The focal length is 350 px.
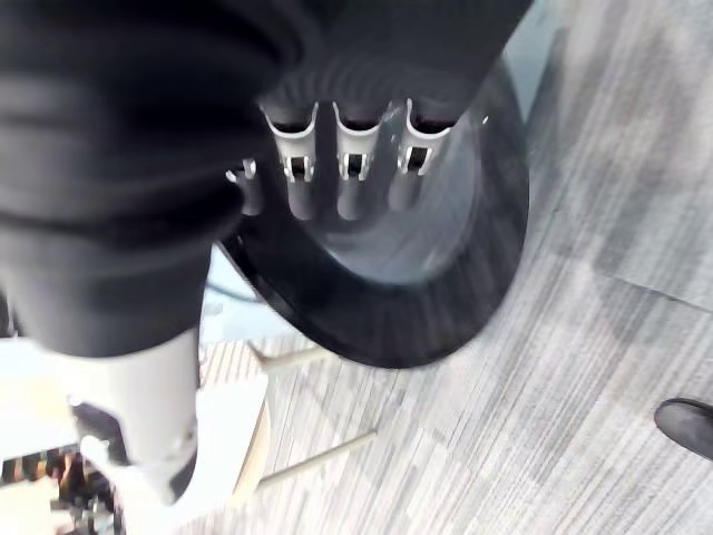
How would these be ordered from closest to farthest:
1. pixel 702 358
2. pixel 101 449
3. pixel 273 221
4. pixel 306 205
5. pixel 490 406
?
pixel 101 449, pixel 306 205, pixel 273 221, pixel 702 358, pixel 490 406

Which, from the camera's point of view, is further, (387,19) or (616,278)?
(616,278)

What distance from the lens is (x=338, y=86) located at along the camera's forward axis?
0.204 feet

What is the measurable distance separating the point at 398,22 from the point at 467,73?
0.020 metres

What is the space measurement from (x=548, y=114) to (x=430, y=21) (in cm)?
50.2

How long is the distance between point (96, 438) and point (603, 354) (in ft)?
1.738

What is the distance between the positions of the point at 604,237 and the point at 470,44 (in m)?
0.476

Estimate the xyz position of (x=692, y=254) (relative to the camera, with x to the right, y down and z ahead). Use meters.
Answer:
(0.371, -0.036, 0.375)

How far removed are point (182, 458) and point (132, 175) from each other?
9.5 centimetres

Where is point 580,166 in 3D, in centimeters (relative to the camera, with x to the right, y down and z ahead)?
(28.7, -15.1, 43.3)

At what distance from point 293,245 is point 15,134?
0.512 feet

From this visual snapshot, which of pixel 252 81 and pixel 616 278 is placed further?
pixel 616 278

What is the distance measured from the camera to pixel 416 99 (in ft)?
0.230

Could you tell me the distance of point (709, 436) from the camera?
1.231 feet

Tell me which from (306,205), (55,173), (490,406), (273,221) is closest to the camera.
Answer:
(55,173)

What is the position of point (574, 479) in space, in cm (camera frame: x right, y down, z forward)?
(31.3, 26.7, 48.7)

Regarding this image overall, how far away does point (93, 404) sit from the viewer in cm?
7.9

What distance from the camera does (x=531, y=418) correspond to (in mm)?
518

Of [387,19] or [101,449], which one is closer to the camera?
[387,19]

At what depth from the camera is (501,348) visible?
53.8 centimetres

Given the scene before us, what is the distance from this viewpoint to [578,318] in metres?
0.460

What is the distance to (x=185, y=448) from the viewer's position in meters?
0.105

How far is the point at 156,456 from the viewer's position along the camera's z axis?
97mm
